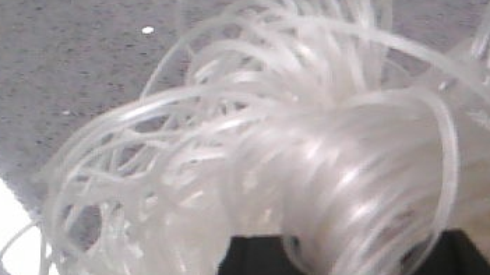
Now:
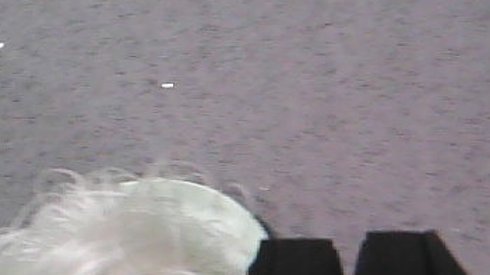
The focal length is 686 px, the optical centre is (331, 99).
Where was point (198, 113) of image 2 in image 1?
hidden
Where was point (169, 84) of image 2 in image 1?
hidden
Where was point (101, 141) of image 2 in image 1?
hidden
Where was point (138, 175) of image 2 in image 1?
hidden
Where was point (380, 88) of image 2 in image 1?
out of view
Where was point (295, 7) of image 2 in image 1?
out of view
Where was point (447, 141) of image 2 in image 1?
out of view
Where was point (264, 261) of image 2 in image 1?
on the gripper
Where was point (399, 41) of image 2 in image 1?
out of view
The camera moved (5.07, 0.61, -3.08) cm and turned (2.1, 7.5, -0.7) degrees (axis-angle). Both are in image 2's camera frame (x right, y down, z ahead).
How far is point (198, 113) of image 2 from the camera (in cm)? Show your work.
Match in image 1: hidden, so can't triangulate
Estimated depth ≈ 48.8 cm
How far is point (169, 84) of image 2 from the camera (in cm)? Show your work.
Match in image 1: hidden, so can't triangulate
Estimated depth ≈ 50.8 cm
